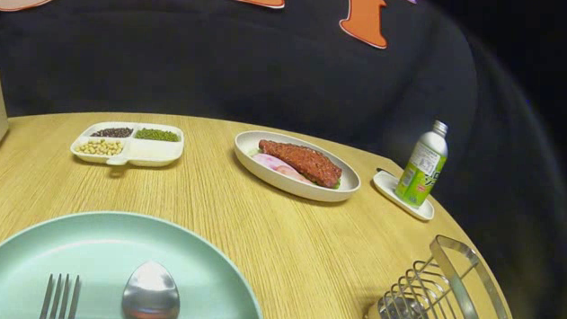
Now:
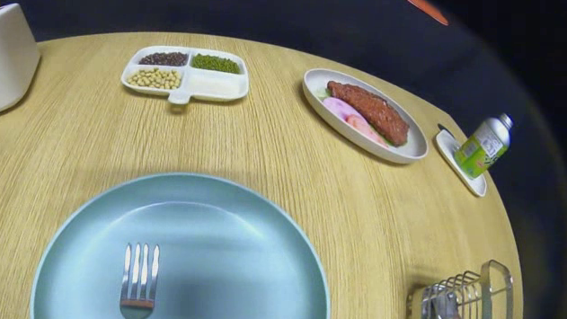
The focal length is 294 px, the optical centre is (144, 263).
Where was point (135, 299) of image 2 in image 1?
out of view
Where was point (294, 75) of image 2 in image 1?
[229, 142]
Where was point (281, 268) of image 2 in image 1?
[207, 290]
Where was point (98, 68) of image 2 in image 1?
[54, 142]
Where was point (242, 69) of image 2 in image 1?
[179, 138]
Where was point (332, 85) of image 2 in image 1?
[263, 144]
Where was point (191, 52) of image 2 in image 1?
[137, 127]
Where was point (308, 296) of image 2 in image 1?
[239, 316]
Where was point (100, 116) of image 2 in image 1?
[47, 179]
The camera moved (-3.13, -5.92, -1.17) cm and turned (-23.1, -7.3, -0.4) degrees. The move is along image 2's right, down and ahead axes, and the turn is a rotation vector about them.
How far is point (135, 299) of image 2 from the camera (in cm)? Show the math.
In image 1: out of view, so can't triangulate
Estimated depth ≈ 20.6 cm
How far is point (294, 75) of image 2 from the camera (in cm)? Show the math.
In image 1: (229, 142)
Lens distortion: too large to triangulate
Estimated depth ≈ 32.0 cm
